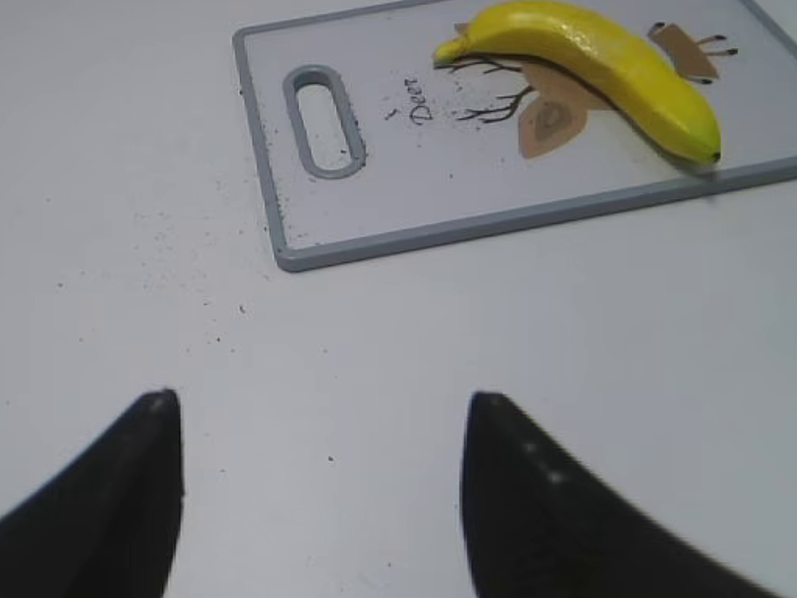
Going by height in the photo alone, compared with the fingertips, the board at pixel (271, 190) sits higher.
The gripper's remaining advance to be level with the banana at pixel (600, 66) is 38.6 cm.
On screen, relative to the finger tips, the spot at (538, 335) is higher.
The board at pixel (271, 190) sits 46.4 cm from the camera.
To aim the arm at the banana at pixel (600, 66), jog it 17.7 cm to the right and 0.9 cm up.
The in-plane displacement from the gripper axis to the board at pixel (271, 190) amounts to 2.7 cm to the left and 5.9 cm down.
